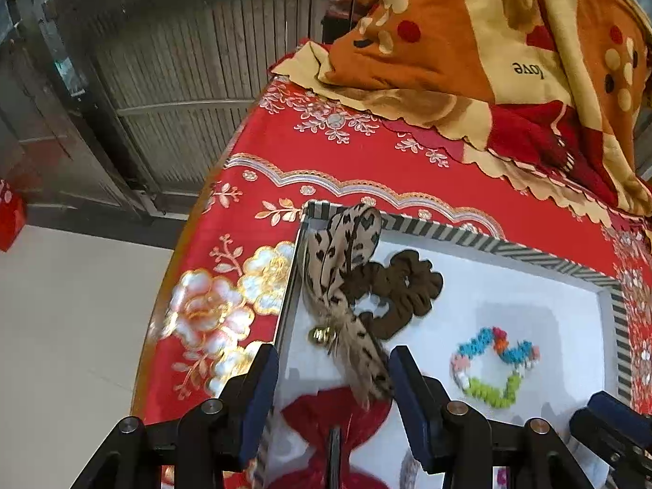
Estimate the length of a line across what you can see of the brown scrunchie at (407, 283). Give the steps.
Real size ~ 4.0 cm
Opposite edges: (378, 263), (412, 315)
Size in pixels = sqrt((412 - 378)**2 + (315 - 263)**2) = 62 px
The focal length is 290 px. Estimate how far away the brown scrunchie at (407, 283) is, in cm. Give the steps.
Distance from the camera = focal length * real size / size in pixels = 290 * 4.0 / 62 = 18.7 cm
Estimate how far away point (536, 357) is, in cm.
18.7
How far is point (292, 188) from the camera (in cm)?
23.5
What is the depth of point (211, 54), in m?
0.454
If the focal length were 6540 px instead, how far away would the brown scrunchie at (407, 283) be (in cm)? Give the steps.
Distance from the camera = focal length * real size / size in pixels = 6540 * 4.0 / 62 = 421.9 cm
